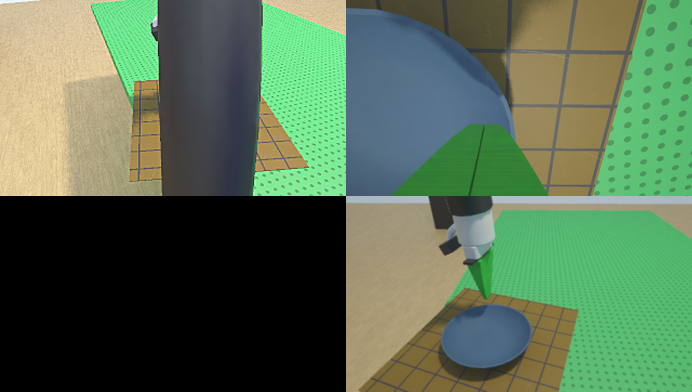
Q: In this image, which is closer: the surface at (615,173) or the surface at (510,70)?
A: It looks like the surface at (510,70) is nearer.
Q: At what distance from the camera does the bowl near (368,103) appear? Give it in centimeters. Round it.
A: That's 17 centimeters.
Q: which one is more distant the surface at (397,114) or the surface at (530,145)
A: The surface at (530,145) is further.
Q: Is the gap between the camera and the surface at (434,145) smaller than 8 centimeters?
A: no
